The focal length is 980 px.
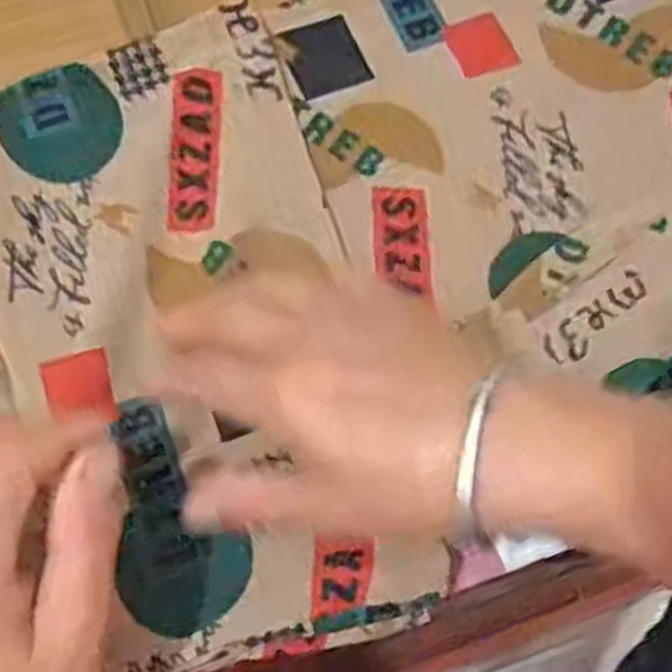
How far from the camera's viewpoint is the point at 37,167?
42.5cm

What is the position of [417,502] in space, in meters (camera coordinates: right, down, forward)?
(0.025, 0.051, 0.295)

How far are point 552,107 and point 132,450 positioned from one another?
0.241 m

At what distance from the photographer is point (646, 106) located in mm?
456

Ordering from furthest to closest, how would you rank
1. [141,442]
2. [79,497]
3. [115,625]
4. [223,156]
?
[223,156], [141,442], [115,625], [79,497]

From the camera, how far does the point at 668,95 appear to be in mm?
458

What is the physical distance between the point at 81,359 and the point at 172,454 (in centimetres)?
5.2

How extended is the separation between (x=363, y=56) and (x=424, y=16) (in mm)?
35

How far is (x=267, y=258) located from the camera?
41.2 cm

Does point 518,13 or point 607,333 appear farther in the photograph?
point 518,13

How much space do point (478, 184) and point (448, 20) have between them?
0.271 ft

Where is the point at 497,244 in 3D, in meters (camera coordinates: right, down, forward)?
(0.069, -0.038, 0.429)

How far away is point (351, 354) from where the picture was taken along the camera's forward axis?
32.2cm

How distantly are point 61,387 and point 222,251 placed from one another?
8.6cm

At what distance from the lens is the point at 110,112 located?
1.438 ft

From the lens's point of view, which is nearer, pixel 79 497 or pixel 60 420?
pixel 79 497

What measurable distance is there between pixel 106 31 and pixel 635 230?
0.829ft

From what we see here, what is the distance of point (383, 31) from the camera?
461 millimetres

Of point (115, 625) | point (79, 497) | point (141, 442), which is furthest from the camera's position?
point (141, 442)

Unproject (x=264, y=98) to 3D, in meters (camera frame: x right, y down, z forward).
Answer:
(-0.031, -0.102, 0.441)

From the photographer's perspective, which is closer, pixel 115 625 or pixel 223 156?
pixel 115 625

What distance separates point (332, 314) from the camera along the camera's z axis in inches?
13.42

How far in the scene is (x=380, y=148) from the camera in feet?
1.454
